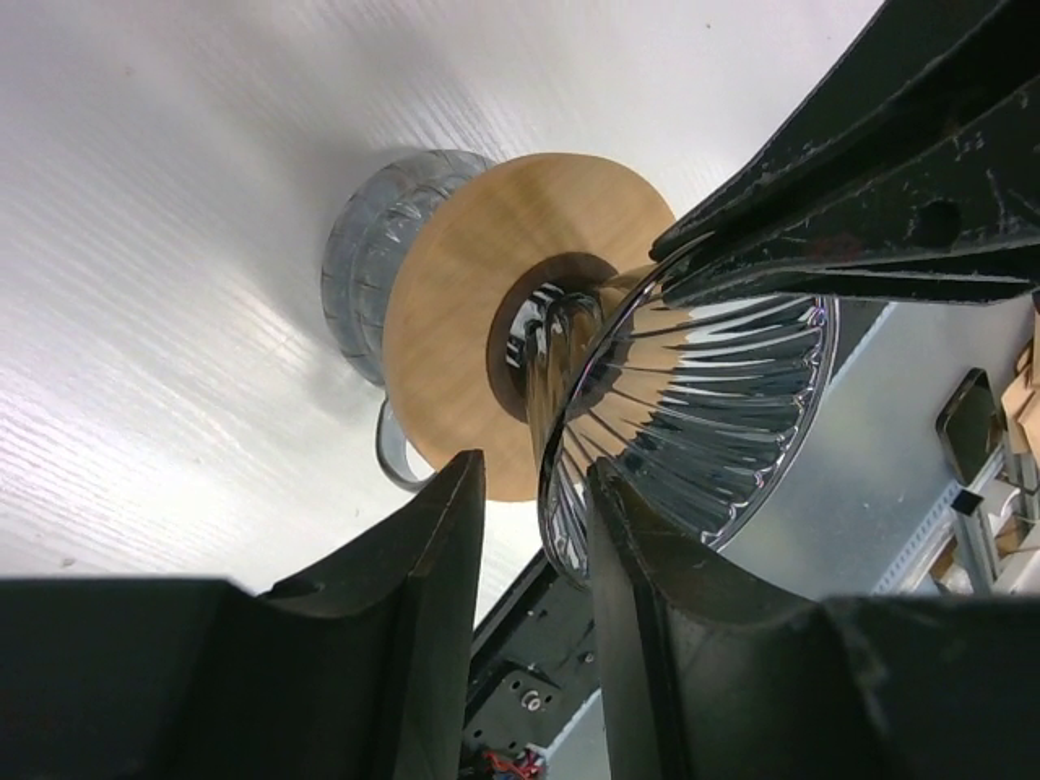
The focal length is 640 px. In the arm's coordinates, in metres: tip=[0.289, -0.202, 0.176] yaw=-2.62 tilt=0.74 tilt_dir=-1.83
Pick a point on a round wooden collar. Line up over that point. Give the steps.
Round wooden collar: pixel (546, 218)
Going straight down, the gripper lands at: (432, 397)
Error right in the image ≈ 0.040 m
Error up in the image ≈ 0.051 m
Image right, in the arm's axes = (cos(yaw), sin(yaw)) = (cos(-2.62), sin(-2.62)) = (-0.867, -0.498)
Image up, in the arm's axes = (-sin(yaw), cos(yaw)) = (0.498, -0.867)
Move = error right × image right + error up × image up = 0.040 × (-0.867, -0.498) + 0.051 × (0.498, -0.867) = (-0.009, -0.064) m
Target = tip + move = (0.289, -0.202) + (-0.009, -0.064) = (0.280, -0.266) m
Distance to move = √((-0.009)² + (-0.064)²) = 0.065 m
Lined up before moving (within 0.02 m)? 0.065 ≥ 0.02, so no
